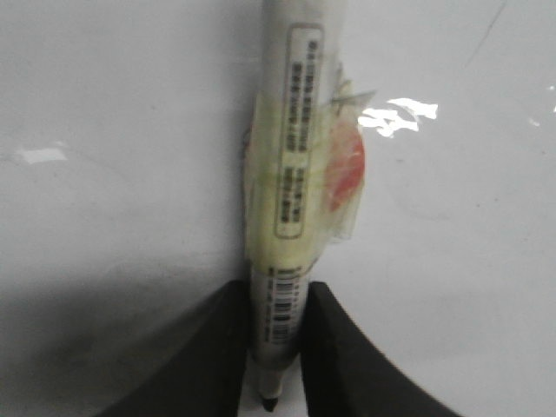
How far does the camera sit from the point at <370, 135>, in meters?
0.113
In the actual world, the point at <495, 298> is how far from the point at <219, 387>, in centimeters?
9.5
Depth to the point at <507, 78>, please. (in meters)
0.114
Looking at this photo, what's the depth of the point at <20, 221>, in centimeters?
11.1
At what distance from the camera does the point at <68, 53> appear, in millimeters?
106
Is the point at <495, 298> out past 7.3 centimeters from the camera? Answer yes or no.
Yes.
